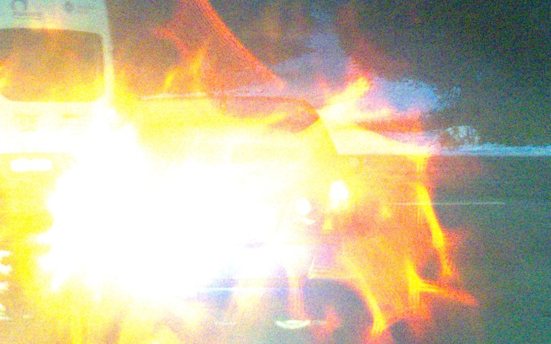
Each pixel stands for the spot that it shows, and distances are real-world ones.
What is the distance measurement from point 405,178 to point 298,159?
1.97 ft

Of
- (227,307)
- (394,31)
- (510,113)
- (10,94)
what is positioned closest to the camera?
(227,307)

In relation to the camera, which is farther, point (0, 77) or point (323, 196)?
point (0, 77)

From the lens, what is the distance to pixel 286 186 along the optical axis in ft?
32.0

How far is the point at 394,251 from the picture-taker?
9583mm

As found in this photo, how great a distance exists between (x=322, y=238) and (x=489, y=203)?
12846mm

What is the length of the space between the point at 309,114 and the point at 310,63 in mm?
564

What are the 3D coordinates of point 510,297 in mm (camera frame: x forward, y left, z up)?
(13141, -1770, -938)

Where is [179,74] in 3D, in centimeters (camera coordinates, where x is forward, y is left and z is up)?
(944, 52, 53)

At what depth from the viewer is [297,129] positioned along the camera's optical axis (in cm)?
958

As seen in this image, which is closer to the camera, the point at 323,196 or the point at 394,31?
the point at 323,196

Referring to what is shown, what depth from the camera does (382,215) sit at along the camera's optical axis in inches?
377

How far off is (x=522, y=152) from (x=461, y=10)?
17098 millimetres

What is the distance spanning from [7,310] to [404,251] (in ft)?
11.7

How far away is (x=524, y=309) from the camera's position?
1250cm

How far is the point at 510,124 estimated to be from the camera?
134 ft

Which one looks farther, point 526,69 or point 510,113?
point 526,69

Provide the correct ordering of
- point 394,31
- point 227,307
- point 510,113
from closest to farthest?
1. point 227,307
2. point 510,113
3. point 394,31

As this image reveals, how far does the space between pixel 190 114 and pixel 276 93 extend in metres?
0.49

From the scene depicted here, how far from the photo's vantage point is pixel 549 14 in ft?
165

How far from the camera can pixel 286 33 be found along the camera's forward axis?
951cm

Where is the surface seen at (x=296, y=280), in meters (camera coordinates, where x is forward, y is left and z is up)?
(9.51, -0.12, -0.59)

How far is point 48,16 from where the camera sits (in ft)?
63.6
